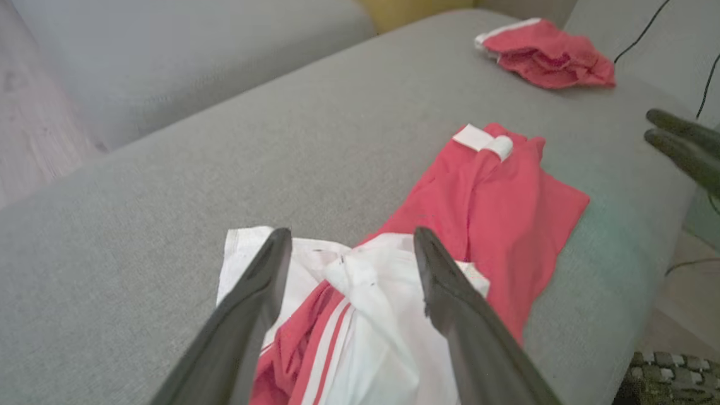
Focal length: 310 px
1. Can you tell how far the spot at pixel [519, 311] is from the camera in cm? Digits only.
21.3
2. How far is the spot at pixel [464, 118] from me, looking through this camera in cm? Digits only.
36.6
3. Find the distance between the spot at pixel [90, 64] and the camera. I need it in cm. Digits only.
46.3
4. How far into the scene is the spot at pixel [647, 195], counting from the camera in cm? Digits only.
34.6
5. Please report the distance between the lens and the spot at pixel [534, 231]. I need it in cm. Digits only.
24.4
